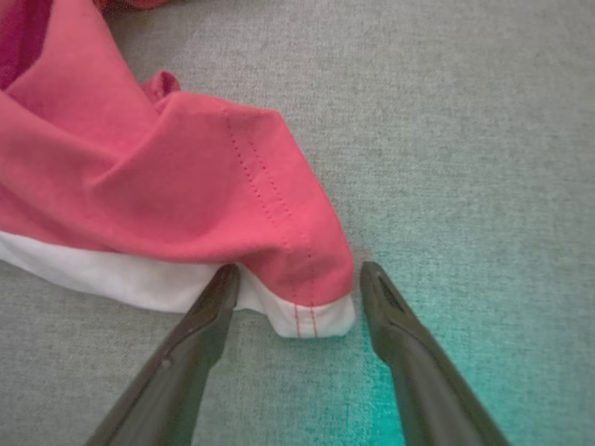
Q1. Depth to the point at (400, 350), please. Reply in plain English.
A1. The point at (400, 350) sits about 7.3 cm away.

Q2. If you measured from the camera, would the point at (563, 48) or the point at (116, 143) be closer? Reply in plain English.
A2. The point at (116, 143) is closest.

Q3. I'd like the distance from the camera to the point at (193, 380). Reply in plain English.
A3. The depth is 6.8 cm.

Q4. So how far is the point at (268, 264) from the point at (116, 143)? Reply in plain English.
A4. 5.4 cm

